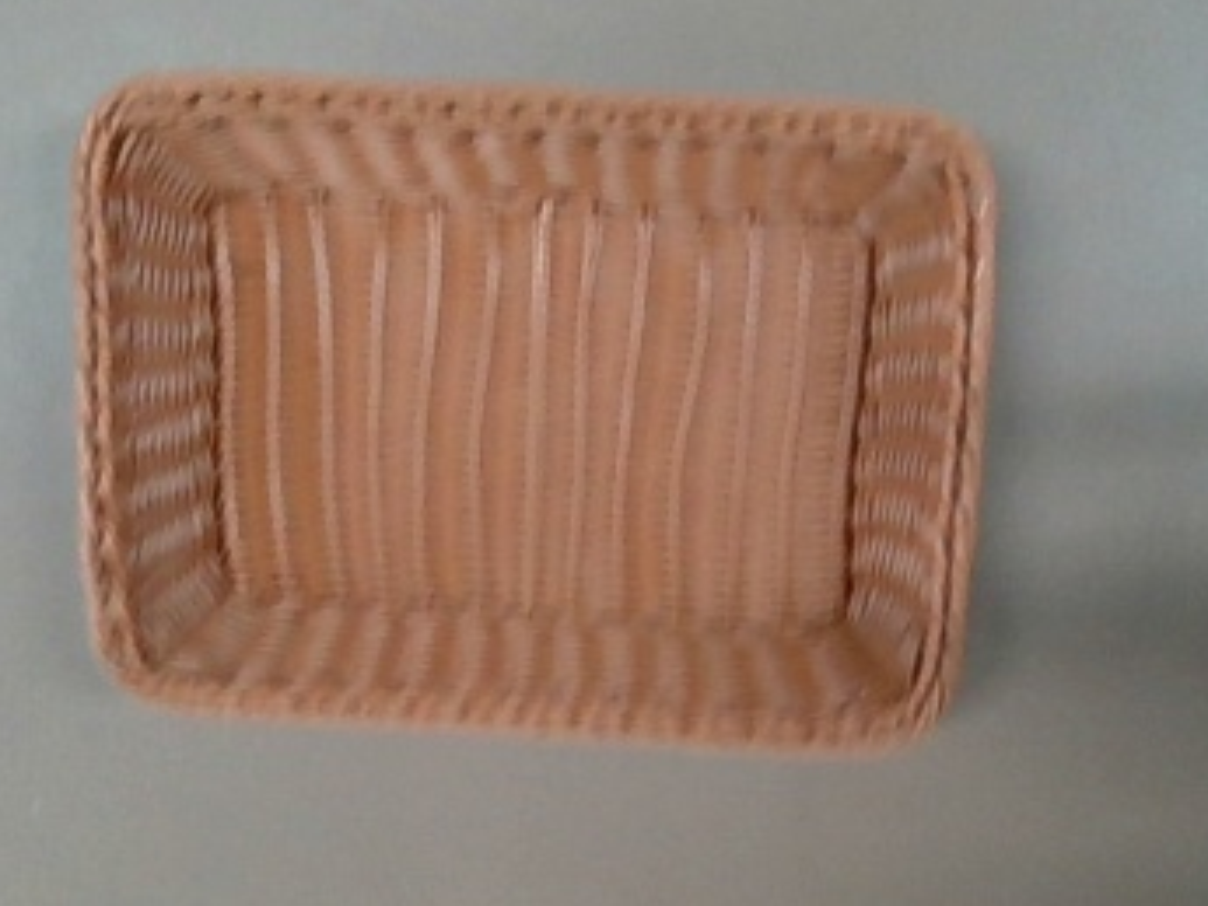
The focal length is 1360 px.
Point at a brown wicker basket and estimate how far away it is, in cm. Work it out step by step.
Pixel: (512, 407)
Edges: (80, 388), (979, 435)
Size in pixels = sqrt((979 - 80)^2 + (435 - 388)^2) = 900 px
True size: about 34.4 cm
Distance from the camera = focal length * true size / size in pixels = 1360 * 34.4 / 900 = 52.0 cm
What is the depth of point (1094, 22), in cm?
54.5
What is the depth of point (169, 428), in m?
0.555
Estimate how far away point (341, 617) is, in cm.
58.8
